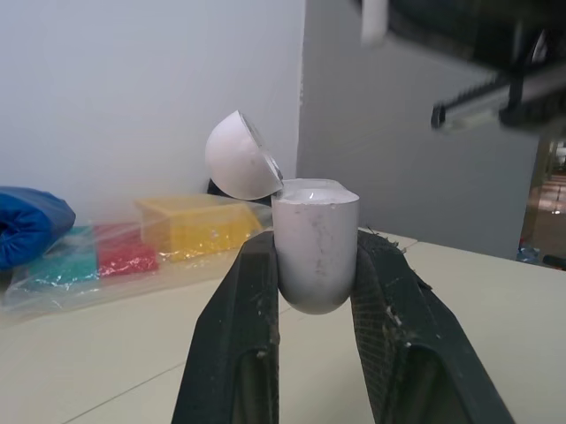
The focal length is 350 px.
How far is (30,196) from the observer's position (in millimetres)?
442

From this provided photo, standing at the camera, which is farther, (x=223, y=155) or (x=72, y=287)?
(x=72, y=287)

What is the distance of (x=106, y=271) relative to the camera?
1.381 feet

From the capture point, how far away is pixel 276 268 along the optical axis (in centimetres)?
7.8

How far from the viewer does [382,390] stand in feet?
0.21

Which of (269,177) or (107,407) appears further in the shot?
(107,407)

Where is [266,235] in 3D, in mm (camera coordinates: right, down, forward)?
(-4, 6, 93)

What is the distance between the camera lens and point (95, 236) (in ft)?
1.59

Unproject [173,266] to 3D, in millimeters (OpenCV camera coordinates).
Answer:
(-146, 72, 461)

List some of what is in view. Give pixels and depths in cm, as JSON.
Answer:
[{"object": "white earbud case", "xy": [314, 243], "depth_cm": 7.7}]

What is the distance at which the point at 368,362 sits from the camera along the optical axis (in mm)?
72

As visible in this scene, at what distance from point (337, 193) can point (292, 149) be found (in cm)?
88.0

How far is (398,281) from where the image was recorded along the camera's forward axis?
2.72 inches

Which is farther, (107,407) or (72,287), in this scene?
(72,287)

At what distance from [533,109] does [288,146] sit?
83.3cm

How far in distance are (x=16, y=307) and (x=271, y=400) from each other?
383 millimetres

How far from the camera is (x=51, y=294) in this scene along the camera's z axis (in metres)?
0.36

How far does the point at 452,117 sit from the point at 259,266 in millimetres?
105
